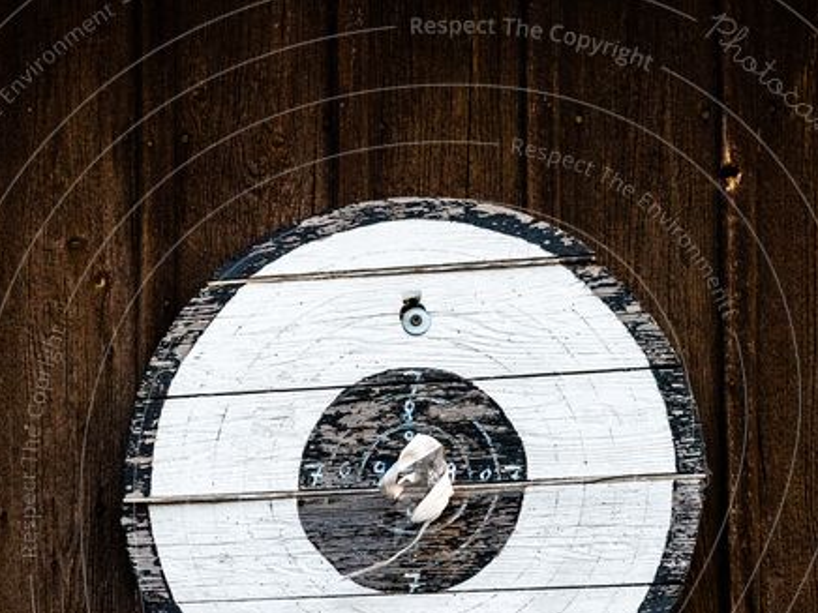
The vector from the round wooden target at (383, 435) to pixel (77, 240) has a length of 0.32 metres.
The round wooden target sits 2.10 metres from the camera.
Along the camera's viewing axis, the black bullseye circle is 2.10 metres out.
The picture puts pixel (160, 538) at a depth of 2.10 metres.
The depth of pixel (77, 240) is 2.20 metres.
